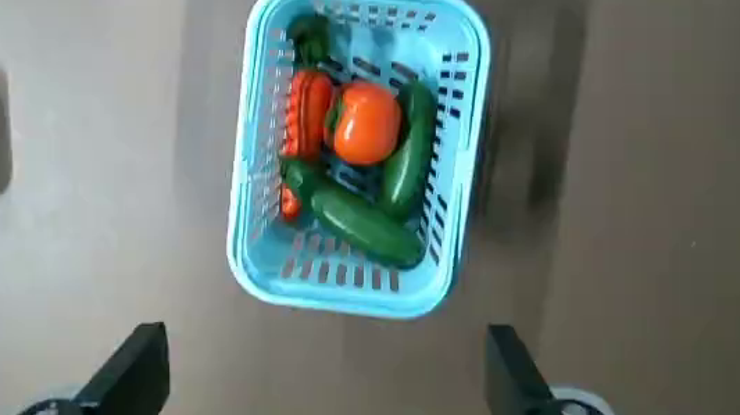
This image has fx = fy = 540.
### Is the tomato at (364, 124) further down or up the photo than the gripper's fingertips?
Up

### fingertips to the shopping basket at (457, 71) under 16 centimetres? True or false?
False

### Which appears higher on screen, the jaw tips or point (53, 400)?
The jaw tips

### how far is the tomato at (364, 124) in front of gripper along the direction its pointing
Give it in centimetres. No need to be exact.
37

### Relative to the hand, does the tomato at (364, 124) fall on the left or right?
right

